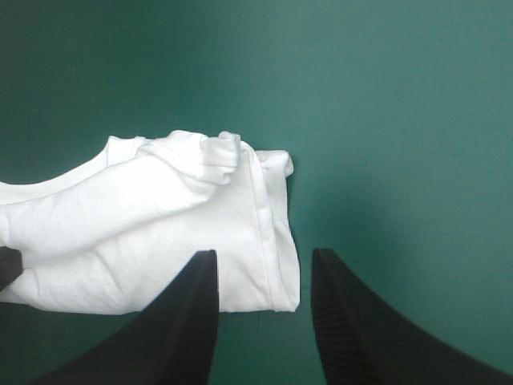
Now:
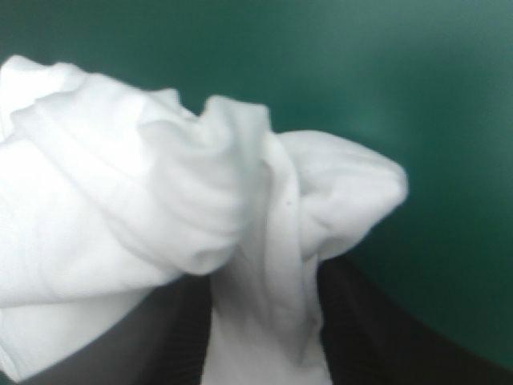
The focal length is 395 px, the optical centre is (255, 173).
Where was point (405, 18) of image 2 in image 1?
[284, 110]
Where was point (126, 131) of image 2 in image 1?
[194, 146]
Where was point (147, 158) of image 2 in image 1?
[203, 153]
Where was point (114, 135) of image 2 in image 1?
[190, 148]
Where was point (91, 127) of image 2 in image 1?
[180, 146]
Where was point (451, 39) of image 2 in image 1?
[299, 115]
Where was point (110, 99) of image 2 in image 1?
[186, 138]
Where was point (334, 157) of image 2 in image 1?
[266, 154]
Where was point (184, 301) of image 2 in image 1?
on the gripper
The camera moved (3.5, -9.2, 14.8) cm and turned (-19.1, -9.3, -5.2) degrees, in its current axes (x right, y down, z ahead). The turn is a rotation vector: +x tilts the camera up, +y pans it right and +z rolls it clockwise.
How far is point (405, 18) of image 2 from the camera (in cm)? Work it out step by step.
Same point in image 1: (284, 110)
Lens distortion: small
With the camera's turn undone = (284, 110) rotated by (19.1, 9.3, 5.2) degrees = (371, -36)
Disparity in y = -36 − 18 = -54 px
Pixels from centre = -36 − 173 = -209 px
Depth = (focal length × move down − pixels from centre × move ahead) / disparity = (395 × (-9.2) − (-209) × 14.8) / (-54) = (-3634 − (-3093.2)) / (-54) = -540.8 / (-54) = 10.0 cm
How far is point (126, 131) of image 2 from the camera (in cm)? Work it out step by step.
Same point in image 1: (194, 146)
Lens distortion: small
With the camera's turn undone = (194, 146) rotated by (19.1, 9.3, 5.2) degrees = (266, 3)
Disparity in x = 266 − 126 = 140 px
Pixels from centre = 266 − 255 = 11 px
Depth = (focal length × move right − pixels from centre × move ahead) / disparity = (395 × 3.5 − 11 × 14.8) / 140 = (1382.5 − 162.8) / 140 = 1219.7 / 140 = 8.7 cm
